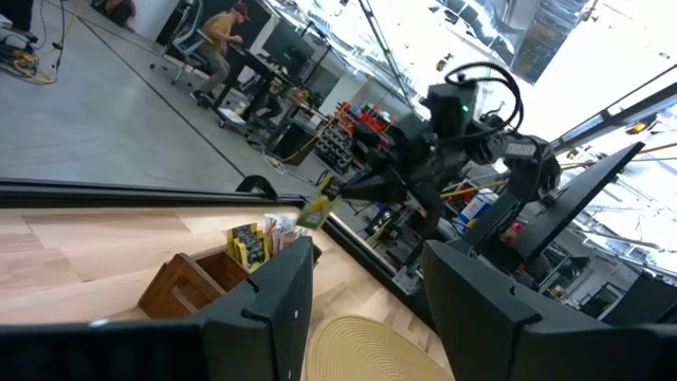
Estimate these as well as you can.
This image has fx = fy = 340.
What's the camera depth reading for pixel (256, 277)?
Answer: 0.08 metres, roughly.
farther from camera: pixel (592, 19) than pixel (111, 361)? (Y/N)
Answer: Y
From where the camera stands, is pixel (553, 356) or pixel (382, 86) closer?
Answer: Pixel (553, 356) is closer.
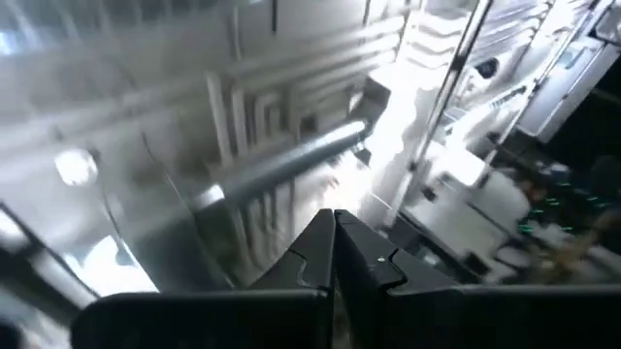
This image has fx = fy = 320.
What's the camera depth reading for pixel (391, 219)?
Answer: 3.49 metres, roughly.
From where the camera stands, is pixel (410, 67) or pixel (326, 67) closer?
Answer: Pixel (326, 67) is closer.
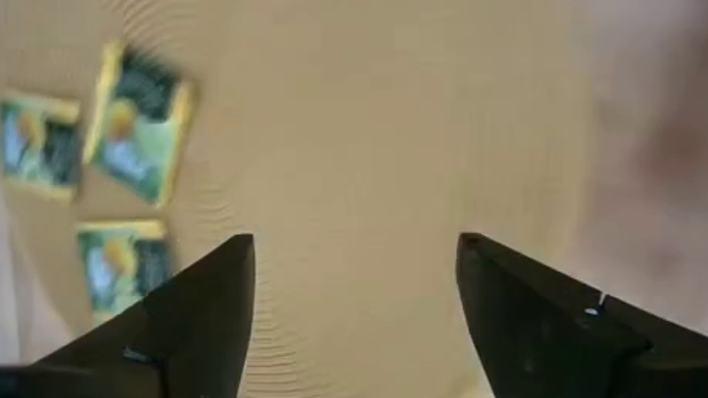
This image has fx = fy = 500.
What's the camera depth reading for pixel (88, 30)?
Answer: 0.27 metres, roughly.
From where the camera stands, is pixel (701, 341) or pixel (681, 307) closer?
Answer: Pixel (701, 341) is closer.
